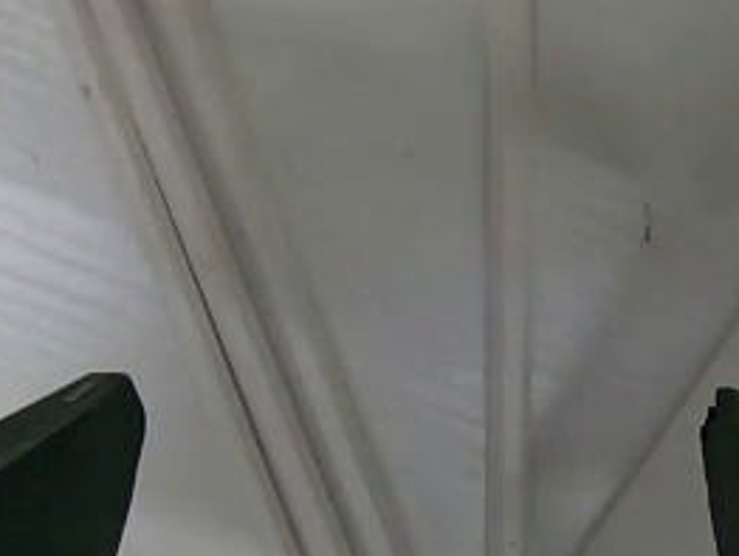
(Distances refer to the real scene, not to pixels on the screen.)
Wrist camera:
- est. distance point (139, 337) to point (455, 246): 2.1 in
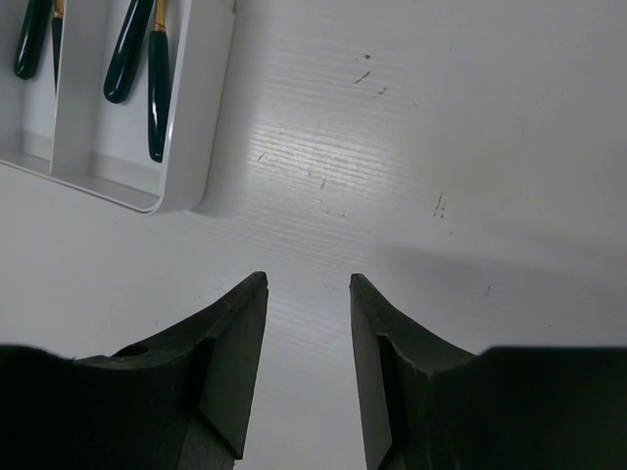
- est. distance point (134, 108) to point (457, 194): 9.1 in
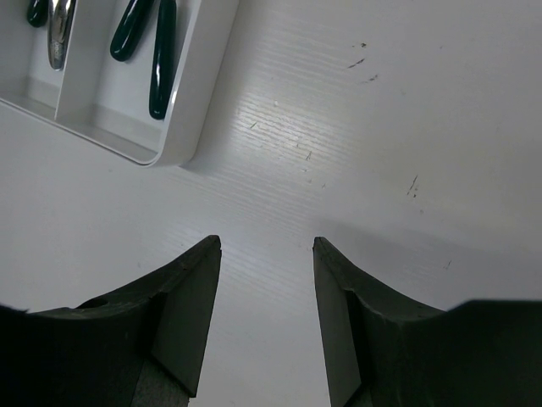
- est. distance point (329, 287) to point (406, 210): 5.2 in
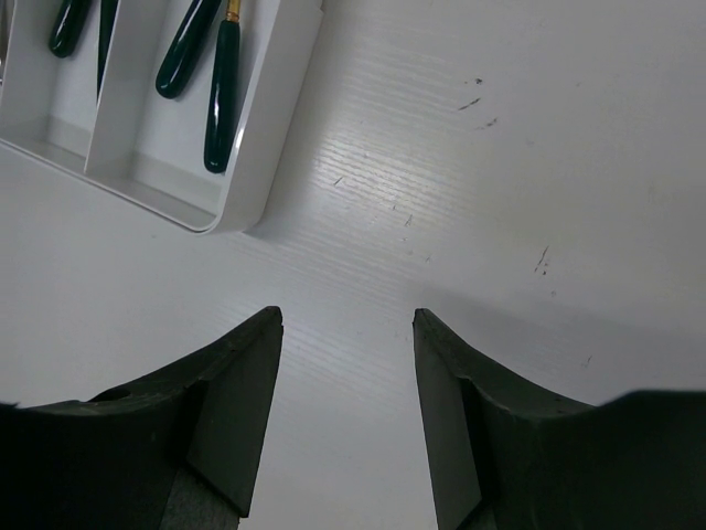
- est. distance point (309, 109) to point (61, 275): 9.4 in
